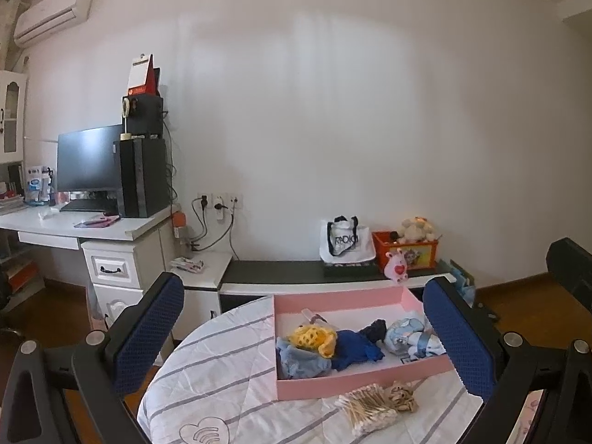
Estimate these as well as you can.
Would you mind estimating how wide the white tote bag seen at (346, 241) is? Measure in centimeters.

26.4 cm

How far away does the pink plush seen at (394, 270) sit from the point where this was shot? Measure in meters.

1.296 m

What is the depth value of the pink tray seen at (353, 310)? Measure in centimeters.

55.4 cm

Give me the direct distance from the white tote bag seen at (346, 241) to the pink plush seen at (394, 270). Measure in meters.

0.284 m

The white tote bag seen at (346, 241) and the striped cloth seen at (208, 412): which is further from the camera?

the white tote bag

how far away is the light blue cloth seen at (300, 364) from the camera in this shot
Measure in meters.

0.350 m

